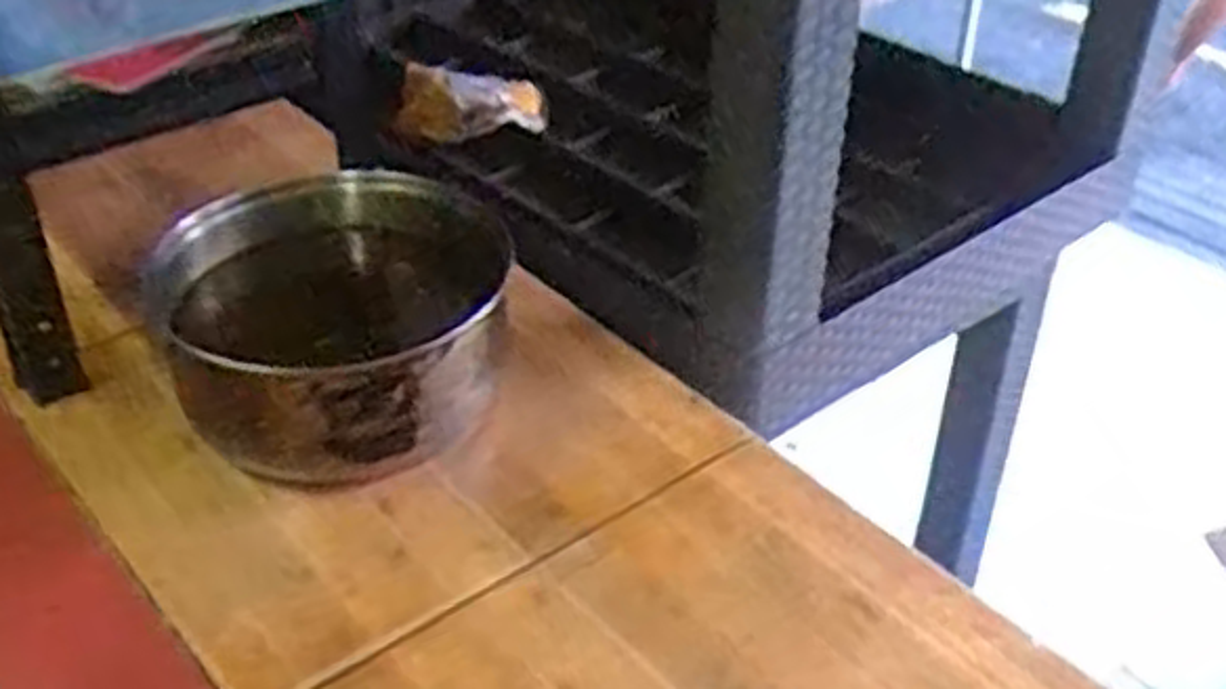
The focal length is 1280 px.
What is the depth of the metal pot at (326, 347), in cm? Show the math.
Edges: (141, 308), (506, 308)
Real size ≈ 26.8 cm
Size in pixels = 506 - 141 = 365 px
Depth = focal length × real size / size in pixels = 1280 × 26.8 / 365 = 94.0 cm
